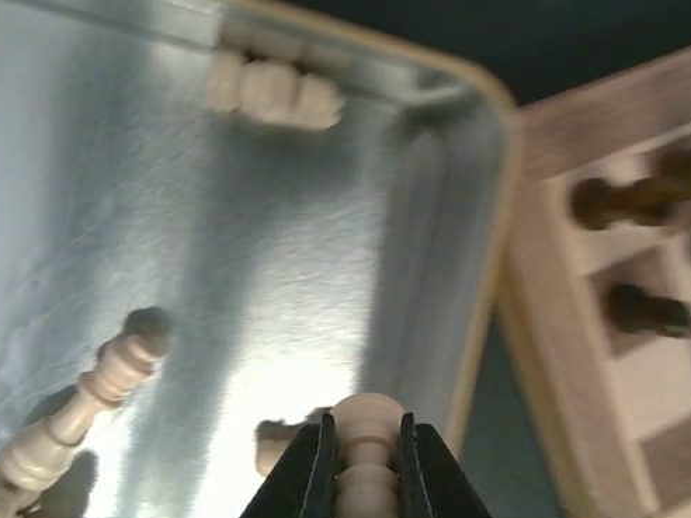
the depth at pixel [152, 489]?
It's 17.6 cm away.

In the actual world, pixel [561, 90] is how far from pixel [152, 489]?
They're about 19.2 cm apart.

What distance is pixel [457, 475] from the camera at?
Depth: 7.0 cm.

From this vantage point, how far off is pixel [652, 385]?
I'd estimate 17.8 cm.

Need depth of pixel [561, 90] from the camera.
The depth is 19.2 cm.

